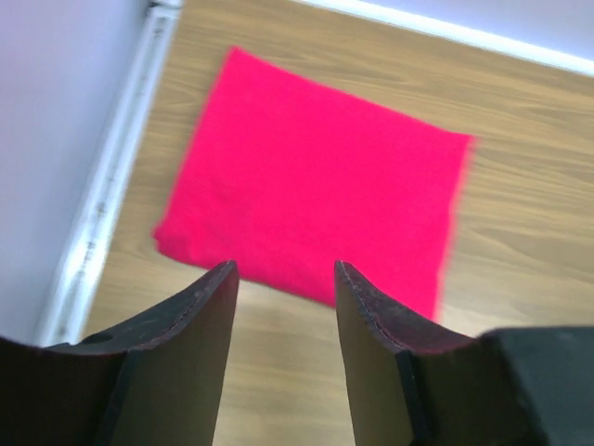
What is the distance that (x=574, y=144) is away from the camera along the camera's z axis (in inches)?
16.72

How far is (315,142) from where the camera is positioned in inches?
14.52

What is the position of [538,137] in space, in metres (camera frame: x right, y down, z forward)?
(0.280, -0.106, 0.420)

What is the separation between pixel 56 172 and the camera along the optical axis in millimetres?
310

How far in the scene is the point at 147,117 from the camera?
0.37m

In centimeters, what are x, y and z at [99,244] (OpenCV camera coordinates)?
(-18.6, 1.5, 33.5)

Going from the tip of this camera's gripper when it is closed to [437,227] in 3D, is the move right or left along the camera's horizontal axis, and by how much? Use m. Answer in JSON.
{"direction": "right", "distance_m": 0.146}

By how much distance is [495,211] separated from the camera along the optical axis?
39.2cm

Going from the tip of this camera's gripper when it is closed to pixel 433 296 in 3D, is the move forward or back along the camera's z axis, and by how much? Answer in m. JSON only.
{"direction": "back", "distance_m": 0.048}

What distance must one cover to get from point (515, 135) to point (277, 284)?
1.062 ft

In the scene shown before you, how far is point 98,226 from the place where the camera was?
340 millimetres

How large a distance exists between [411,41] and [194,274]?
0.36 metres

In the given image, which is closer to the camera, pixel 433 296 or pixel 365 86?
pixel 433 296

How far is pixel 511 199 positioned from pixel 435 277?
0.13m

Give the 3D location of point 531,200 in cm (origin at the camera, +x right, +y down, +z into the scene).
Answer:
(25.8, -3.1, 40.1)

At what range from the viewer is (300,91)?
14.97 inches

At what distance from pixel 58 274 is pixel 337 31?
0.39 m

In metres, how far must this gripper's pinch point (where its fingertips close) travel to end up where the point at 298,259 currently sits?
0.19

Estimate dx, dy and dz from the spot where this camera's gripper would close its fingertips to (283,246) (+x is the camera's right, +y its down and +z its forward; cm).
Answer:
(-0.9, 0.1, 18.9)

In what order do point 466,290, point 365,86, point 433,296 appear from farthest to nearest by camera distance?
point 365,86, point 466,290, point 433,296

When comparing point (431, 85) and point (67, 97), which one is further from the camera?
point (431, 85)

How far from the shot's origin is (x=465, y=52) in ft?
1.43

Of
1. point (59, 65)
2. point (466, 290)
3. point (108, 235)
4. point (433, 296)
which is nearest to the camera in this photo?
point (433, 296)

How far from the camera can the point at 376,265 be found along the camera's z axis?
347 mm

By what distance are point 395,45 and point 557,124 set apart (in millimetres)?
215

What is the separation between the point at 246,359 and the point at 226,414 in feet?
0.16

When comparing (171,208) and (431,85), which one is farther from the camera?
(431,85)
